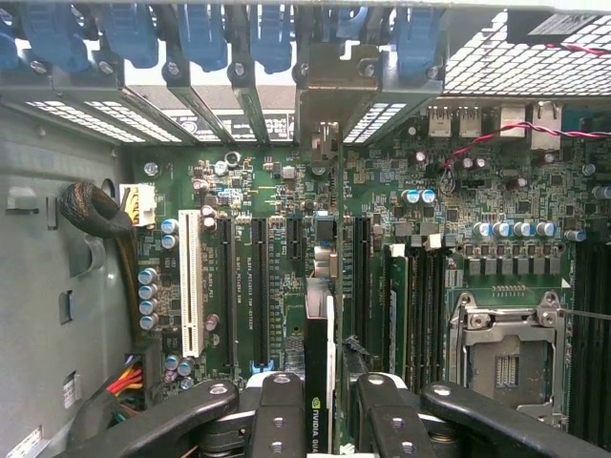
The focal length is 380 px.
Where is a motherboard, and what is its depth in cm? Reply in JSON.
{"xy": [444, 262], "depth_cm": 23.1}
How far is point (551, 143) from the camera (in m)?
0.203
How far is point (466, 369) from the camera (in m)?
0.236
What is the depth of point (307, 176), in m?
0.229
